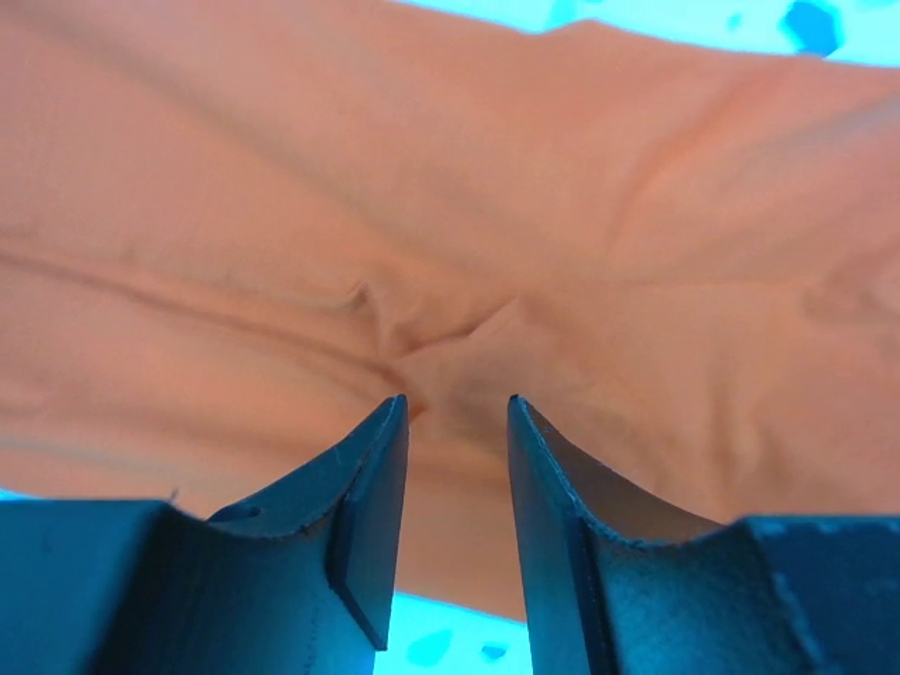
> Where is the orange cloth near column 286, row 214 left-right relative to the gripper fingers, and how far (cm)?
Maybe 6 cm to the left.
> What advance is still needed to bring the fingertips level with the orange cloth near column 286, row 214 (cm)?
9 cm.
